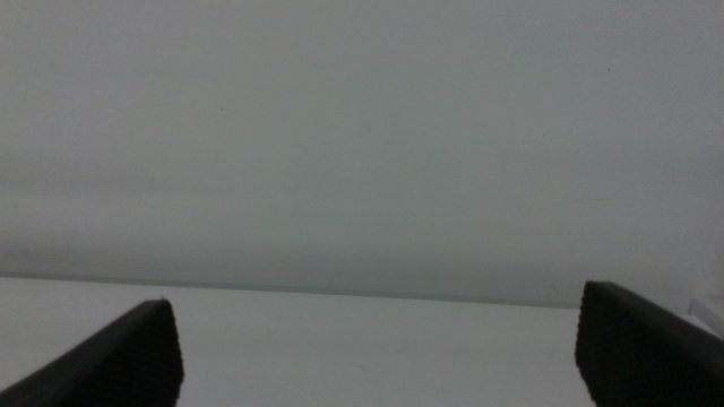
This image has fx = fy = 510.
- In this picture, how far from the camera is the spot at 41,172?
- From the viewpoint of this photo, the spot at 41,172 is 26.0 inches away.
- Can you tell how far the spot at 33,29 is from the camera?
- From the lens, the spot at 33,29 is about 24.0 inches away.
- Estimate the camera's range to the spot at 600,375.
- In camera coordinates, the spot at 600,375 has a depth of 4.3 inches.
